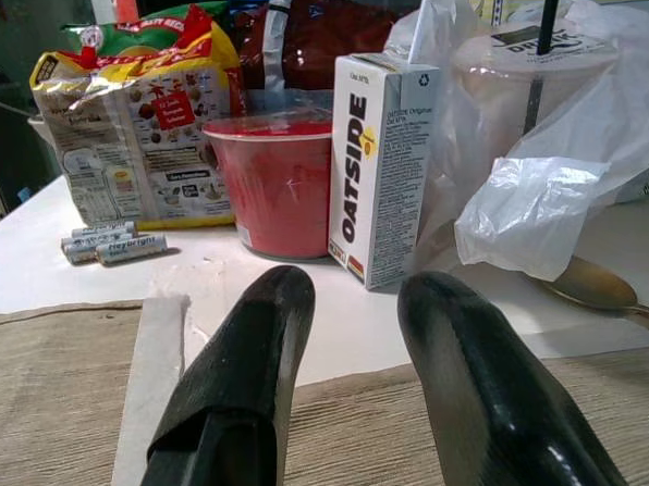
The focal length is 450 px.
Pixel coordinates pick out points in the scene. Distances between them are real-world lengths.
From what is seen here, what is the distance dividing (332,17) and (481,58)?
6.53 inches

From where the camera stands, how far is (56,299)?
254mm

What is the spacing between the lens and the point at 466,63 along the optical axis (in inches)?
8.81

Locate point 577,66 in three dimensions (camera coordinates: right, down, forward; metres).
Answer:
(0.115, -0.080, 0.198)

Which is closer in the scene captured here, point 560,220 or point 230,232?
point 560,220

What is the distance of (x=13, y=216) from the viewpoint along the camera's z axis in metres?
0.396

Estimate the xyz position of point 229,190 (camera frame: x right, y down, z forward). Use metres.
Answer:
(-0.063, -0.035, 0.291)

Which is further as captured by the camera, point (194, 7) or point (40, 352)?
point (194, 7)

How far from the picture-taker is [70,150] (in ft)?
1.064

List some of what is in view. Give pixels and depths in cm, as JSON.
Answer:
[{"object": "Oatside carton", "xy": [379, 165], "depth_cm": 21.2}, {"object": "straw", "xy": [548, 26], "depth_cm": 20.5}, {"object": "red tub", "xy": [278, 183], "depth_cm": 26.0}]

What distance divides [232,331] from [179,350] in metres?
0.147

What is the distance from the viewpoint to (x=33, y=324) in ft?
0.743

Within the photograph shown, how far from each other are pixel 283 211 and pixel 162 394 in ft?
0.426

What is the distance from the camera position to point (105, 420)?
0.166 meters

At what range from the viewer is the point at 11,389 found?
0.182m

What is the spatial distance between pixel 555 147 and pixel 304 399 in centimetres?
13.3

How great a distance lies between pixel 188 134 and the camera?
1.037 feet

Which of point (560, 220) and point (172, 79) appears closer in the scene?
point (560, 220)
